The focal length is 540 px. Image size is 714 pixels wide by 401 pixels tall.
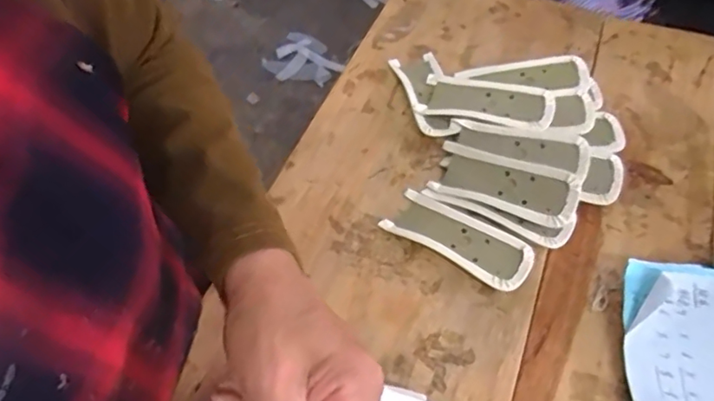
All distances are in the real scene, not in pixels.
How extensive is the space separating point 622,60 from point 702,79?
76 mm

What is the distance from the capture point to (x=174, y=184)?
304 mm

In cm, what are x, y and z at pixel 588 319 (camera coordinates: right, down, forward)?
(17.1, 8.8, 40.1)

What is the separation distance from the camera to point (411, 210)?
17.81 inches

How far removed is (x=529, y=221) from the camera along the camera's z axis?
42.7 centimetres

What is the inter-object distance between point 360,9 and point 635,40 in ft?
3.967

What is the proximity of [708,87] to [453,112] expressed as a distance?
0.263 meters

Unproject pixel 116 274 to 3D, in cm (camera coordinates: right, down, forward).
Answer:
(-10.4, 3.2, 23.9)

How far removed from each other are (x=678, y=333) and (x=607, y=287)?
55 mm

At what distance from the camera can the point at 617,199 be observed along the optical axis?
17.77 inches

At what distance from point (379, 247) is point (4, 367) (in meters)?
0.287

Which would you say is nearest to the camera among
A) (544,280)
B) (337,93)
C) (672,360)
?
(672,360)

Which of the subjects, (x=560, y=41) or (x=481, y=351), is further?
(x=560, y=41)

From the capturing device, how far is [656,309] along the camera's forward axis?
37.5 cm

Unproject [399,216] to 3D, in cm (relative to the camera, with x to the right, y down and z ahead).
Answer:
(3.5, 1.3, 45.0)

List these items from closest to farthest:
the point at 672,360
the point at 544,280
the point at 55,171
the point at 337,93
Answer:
the point at 55,171 < the point at 672,360 < the point at 544,280 < the point at 337,93

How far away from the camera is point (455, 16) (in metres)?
0.582

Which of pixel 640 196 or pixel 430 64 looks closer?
pixel 640 196

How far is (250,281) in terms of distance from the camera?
254 millimetres

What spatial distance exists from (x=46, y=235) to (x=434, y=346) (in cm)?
26.9

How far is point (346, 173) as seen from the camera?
477 millimetres

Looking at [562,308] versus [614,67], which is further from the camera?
[614,67]

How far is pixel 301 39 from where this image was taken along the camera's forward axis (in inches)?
62.70
